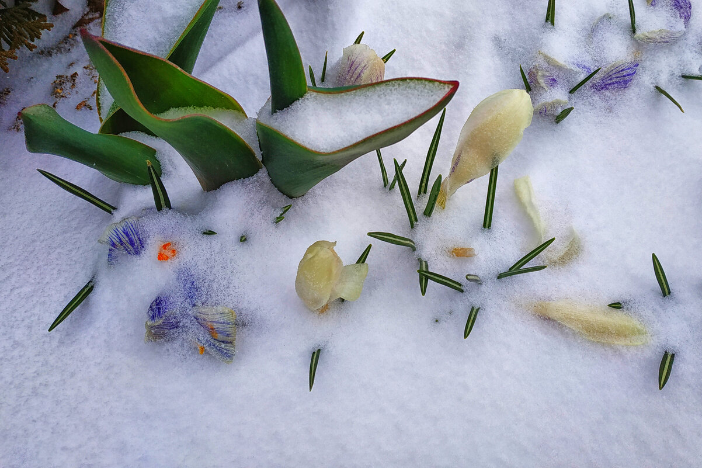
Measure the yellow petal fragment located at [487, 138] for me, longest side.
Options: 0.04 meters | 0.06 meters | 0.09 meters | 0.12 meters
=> 0.06 meters
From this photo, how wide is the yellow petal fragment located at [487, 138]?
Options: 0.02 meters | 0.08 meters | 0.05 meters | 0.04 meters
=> 0.02 meters
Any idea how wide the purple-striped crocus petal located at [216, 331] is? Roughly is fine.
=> 0.02 meters.
